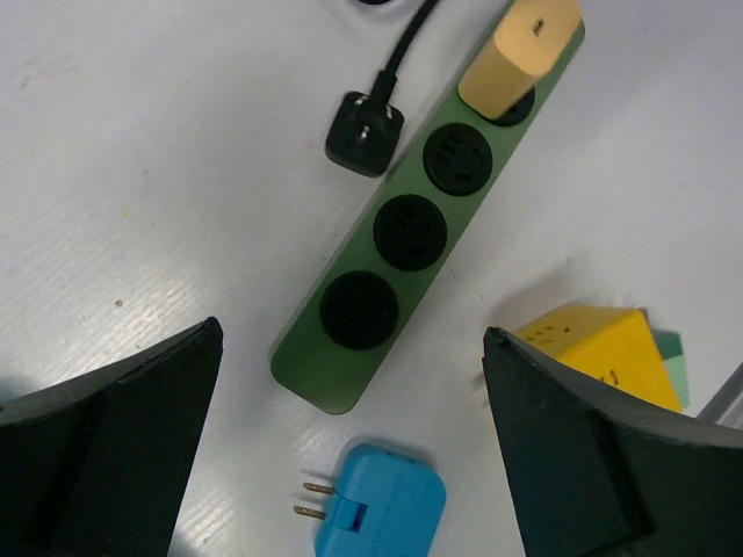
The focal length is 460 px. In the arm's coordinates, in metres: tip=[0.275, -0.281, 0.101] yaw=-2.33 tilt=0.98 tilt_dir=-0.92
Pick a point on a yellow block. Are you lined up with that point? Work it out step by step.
Yellow block: at (607, 342)
Where the gripper would land if lowered vertically: (326, 329)
Gap right in the picture ≈ 0.127 m
Gap up in the picture ≈ -0.005 m
Picture right, in the arm's axes = (cos(yaw), sin(yaw)) = (cos(-2.33), sin(-2.33)) = (-0.688, -0.725)
Picture up, in the arm's axes = (-sin(yaw), cos(yaw)) = (0.725, -0.688)
Move = gap right · picture right + gap up · picture up = 0.127 · (-0.688, -0.725) + (-0.005) · (0.725, -0.688) = (-0.091, -0.089) m
Goal = tip + move = (0.275, -0.281) + (-0.091, -0.089) = (0.184, -0.370) m
Distance to move = √((-0.091)² + (-0.089)²) = 0.127 m
Lined up (within 0.02 m)? 0.127 ≥ 0.02, so no
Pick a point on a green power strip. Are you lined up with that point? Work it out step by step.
Green power strip: at (367, 306)
Where the gripper would land if lowered vertically: (326, 329)
Gap right in the picture ≈ 0.019 m
Gap up in the picture ≈ 0.011 m
Picture right, in the arm's axes = (cos(yaw), sin(yaw)) = (cos(-2.33), sin(-2.33)) = (-0.688, -0.725)
Picture up, in the arm's axes = (-sin(yaw), cos(yaw)) = (0.725, -0.688)
Move = gap right · picture right + gap up · picture up = 0.019 · (-0.688, -0.725) + 0.011 · (0.725, -0.688) = (-0.005, -0.021) m
Goal = tip + move = (0.275, -0.281) + (-0.005, -0.021) = (0.270, -0.302) m
Distance to move = √((-0.005)² + (-0.021)²) = 0.022 m
Lined up (within 0.02 m)? 0.022 ≥ 0.02, so no
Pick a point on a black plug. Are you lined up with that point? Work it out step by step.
Black plug: at (362, 139)
Where the gripper would land if lowered vertically: (326, 329)
Gap right in the picture ≈ 0.017 m
Gap up in the picture ≈ 0.093 m
Picture right, in the arm's axes = (cos(yaw), sin(yaw)) = (cos(-2.33), sin(-2.33)) = (-0.688, -0.725)
Picture up, in the arm's axes = (-sin(yaw), cos(yaw)) = (0.725, -0.688)
Move = gap right · picture right + gap up · picture up = 0.017 · (-0.688, -0.725) + 0.093 · (0.725, -0.688) = (0.056, -0.076) m
Goal = tip + move = (0.275, -0.281) + (0.056, -0.076) = (0.331, -0.357) m
Distance to move = √(0.056² + (-0.076)²) = 0.094 m
Lined up (within 0.02 m)? 0.094 ≥ 0.02, so no
